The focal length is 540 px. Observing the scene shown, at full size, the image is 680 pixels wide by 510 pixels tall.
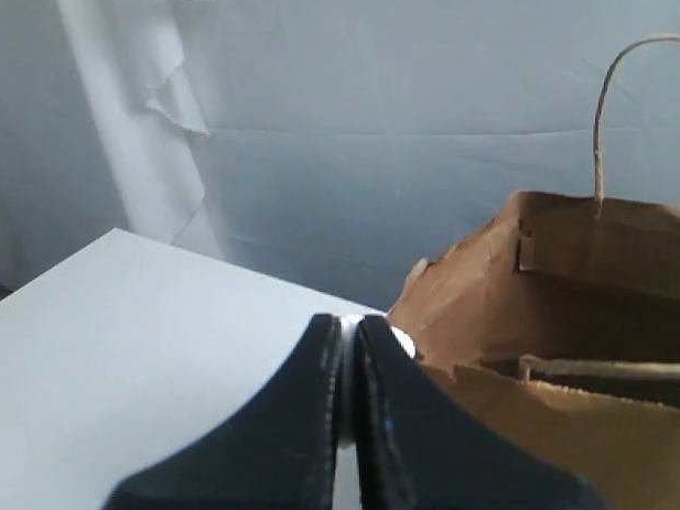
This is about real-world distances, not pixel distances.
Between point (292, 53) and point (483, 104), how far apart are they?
0.959 feet

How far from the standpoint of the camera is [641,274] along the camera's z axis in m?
0.351

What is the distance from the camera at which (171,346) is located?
0.661 metres

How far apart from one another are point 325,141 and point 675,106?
0.467 metres

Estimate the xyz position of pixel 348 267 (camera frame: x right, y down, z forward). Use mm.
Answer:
(16, 22, 989)

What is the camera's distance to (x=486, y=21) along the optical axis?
630 millimetres

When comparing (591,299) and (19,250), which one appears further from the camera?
(19,250)

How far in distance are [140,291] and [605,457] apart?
660 millimetres

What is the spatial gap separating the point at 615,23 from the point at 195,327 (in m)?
0.588

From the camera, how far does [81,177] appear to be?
106.2cm

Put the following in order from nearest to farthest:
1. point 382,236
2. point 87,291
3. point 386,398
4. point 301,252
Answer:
1. point 386,398
2. point 87,291
3. point 382,236
4. point 301,252

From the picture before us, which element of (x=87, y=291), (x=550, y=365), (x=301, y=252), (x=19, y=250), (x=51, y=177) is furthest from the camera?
(x=19, y=250)

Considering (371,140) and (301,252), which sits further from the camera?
(301,252)

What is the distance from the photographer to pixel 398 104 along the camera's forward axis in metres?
0.747

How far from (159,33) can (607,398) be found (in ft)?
2.810

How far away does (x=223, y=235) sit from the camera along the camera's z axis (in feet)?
3.758

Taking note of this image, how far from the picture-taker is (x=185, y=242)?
1.112 meters

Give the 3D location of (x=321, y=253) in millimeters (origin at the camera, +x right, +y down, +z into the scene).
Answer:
(-35, -2, 1010)

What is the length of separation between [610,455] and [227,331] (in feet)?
1.680

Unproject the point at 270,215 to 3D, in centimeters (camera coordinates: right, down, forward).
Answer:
(-13.2, -7.5, 102.6)

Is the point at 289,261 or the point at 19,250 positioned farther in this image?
the point at 19,250

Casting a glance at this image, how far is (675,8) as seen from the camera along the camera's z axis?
0.534m

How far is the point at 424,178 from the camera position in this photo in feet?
2.598
